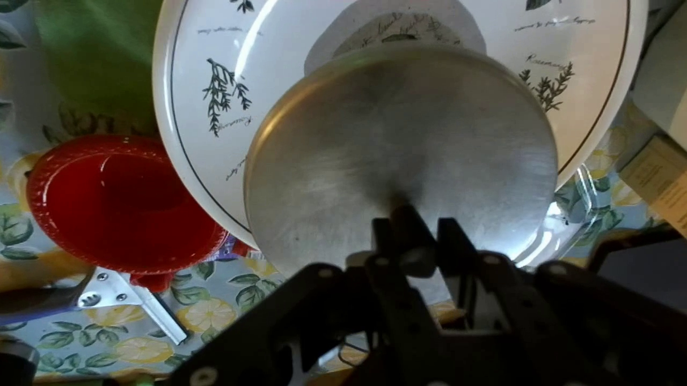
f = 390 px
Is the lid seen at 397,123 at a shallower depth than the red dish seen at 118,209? Yes
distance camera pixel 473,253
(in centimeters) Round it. 13
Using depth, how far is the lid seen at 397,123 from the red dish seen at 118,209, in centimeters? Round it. 31
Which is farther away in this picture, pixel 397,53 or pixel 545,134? pixel 545,134
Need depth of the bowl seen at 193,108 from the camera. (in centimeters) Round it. 27
